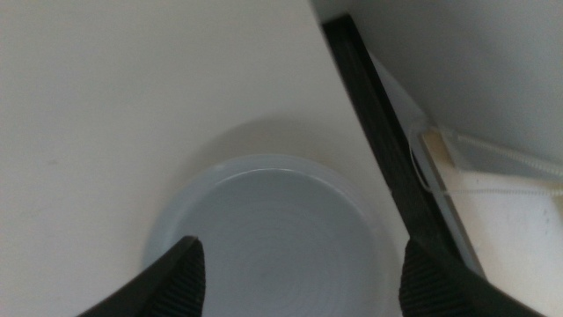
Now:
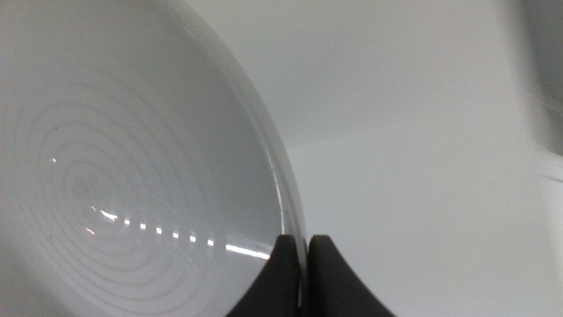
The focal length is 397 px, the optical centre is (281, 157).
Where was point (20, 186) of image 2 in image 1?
out of view
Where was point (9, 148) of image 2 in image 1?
out of view
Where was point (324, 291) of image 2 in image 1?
on the gripper
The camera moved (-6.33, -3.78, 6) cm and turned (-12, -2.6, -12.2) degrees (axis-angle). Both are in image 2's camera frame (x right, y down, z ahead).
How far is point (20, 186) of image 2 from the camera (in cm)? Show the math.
Match in image 1: out of view, so can't triangulate
Depth ~ 19.7 cm
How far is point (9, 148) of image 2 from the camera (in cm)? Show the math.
Match in image 1: out of view, so can't triangulate
Depth ~ 19.5 cm
